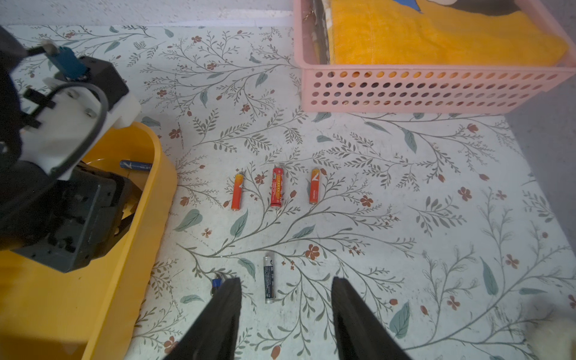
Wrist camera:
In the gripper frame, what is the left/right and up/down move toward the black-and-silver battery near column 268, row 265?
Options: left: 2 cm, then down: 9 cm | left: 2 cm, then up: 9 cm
left: 2 cm, then down: 9 cm
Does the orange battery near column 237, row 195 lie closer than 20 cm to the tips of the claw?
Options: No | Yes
Yes
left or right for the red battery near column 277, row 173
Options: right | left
left
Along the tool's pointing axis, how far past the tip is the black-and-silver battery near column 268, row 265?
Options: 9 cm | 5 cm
9 cm
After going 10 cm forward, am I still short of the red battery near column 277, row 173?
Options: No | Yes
Yes
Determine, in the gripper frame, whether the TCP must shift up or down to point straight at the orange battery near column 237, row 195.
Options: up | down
down
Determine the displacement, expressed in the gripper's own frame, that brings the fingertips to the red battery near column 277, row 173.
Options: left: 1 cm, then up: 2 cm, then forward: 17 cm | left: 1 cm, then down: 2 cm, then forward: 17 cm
left: 1 cm, then down: 2 cm, then forward: 17 cm
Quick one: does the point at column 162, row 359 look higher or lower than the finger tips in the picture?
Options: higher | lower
lower
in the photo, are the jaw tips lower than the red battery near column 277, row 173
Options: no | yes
yes
